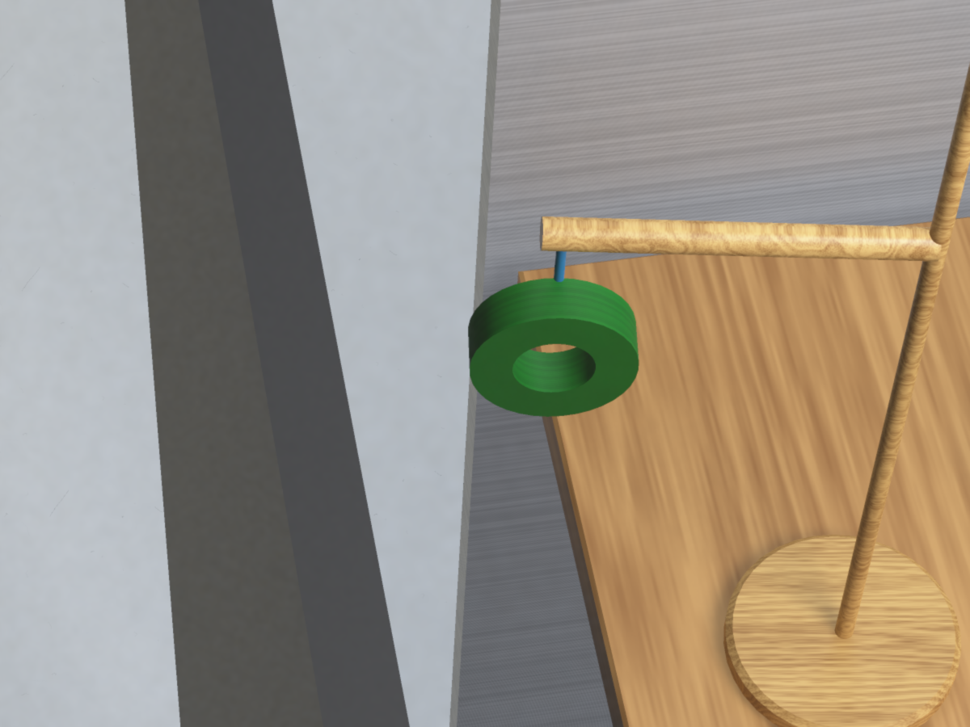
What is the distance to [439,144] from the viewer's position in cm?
268.1

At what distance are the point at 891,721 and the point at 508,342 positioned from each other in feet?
0.996

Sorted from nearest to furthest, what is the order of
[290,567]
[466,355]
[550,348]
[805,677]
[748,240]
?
[290,567] < [748,240] < [805,677] < [550,348] < [466,355]

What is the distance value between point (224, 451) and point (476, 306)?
639 millimetres

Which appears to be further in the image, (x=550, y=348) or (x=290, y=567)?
(x=550, y=348)

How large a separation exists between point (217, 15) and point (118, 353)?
166.0 cm

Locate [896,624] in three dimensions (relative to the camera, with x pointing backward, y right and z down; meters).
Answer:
(-1.480, 0.183, 0.116)

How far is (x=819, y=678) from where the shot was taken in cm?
146.2

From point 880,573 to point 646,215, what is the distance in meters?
0.241

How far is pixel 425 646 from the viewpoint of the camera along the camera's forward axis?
94.80 inches

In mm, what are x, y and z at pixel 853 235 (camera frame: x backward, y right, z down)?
(-1238, 137, -48)

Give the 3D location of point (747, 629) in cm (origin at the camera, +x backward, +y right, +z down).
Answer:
(-147.5, 11.6, 11.8)

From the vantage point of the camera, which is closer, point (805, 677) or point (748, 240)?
point (748, 240)

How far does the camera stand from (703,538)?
59.79 inches

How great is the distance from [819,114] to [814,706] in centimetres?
30.6

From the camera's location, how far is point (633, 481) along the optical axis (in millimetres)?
1536

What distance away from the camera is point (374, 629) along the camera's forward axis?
0.794 meters

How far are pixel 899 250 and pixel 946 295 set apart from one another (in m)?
0.371

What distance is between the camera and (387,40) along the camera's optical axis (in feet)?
9.000

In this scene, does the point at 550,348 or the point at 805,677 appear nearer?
the point at 805,677

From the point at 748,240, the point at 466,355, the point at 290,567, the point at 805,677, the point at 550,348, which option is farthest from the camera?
the point at 466,355

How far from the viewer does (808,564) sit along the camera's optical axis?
4.909ft

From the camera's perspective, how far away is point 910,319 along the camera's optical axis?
50.52 inches
